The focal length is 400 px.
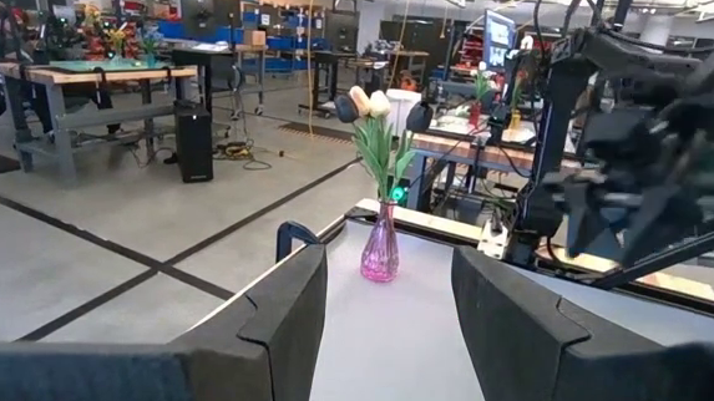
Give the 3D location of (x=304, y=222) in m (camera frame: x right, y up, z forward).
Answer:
(-0.377, -0.156, 2.915)

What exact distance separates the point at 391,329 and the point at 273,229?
88.73 inches

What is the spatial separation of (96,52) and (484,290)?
4.109 m

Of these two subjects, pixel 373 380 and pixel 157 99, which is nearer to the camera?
pixel 373 380

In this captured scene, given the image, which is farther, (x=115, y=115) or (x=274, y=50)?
(x=274, y=50)

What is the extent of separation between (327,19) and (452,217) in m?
3.690

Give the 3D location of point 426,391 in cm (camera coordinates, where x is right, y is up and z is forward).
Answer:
(8.6, -23.7, 50.0)

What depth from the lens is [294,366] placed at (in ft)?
0.233

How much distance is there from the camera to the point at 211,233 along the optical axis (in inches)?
103.83

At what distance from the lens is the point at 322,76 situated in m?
5.899

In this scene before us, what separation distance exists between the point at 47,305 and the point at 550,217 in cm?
216.2

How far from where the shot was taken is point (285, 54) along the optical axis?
5668 millimetres

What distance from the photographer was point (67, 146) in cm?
302.5

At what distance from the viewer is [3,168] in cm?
333.5

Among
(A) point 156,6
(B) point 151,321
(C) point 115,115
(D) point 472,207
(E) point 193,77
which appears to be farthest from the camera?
(A) point 156,6

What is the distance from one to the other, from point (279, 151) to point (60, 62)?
80.65 inches

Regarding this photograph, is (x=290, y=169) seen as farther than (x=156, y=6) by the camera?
No

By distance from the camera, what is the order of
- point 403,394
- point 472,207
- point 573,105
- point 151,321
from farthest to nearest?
1. point 472,207
2. point 151,321
3. point 573,105
4. point 403,394

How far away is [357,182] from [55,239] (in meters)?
2.286

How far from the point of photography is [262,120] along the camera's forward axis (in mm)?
5569

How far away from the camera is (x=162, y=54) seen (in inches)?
141.87

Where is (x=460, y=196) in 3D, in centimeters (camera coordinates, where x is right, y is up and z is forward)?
(71.0, 3.0, 277.5)

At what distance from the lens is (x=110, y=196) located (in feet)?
9.954
